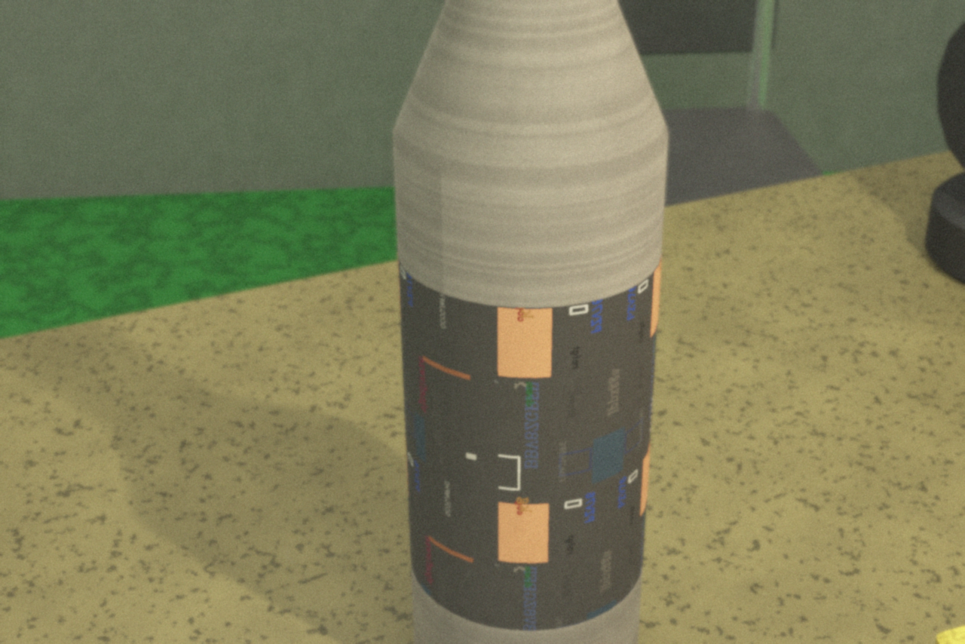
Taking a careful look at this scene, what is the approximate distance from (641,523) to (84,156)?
2.74 meters

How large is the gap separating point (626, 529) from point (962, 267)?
36.6 cm

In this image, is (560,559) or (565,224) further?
(560,559)

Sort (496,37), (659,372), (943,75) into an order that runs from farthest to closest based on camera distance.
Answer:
(943,75), (659,372), (496,37)

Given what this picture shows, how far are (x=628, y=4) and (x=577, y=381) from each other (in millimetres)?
1709

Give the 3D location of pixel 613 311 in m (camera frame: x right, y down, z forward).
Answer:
(0.035, -0.003, 0.358)

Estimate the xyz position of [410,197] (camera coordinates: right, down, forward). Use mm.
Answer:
(-19, -33, 355)

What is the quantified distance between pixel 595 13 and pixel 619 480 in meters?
0.14

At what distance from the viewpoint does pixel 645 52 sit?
2025 millimetres

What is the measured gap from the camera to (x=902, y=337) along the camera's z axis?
64.6 centimetres

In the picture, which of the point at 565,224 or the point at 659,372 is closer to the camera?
the point at 565,224

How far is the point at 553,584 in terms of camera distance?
39.4 centimetres

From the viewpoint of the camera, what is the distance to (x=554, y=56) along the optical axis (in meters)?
0.33

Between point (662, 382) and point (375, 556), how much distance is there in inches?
6.94

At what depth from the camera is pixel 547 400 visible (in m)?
0.36

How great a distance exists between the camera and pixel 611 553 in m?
0.40

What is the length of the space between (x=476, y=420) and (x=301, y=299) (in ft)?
1.09

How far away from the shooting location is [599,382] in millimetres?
367

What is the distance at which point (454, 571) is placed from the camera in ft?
1.31

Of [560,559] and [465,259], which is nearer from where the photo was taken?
[465,259]

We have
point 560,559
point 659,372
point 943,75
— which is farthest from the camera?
point 943,75

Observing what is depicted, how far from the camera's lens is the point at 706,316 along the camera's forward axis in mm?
667

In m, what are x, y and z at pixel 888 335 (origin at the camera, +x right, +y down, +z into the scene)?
(0.198, 0.006, 0.648)
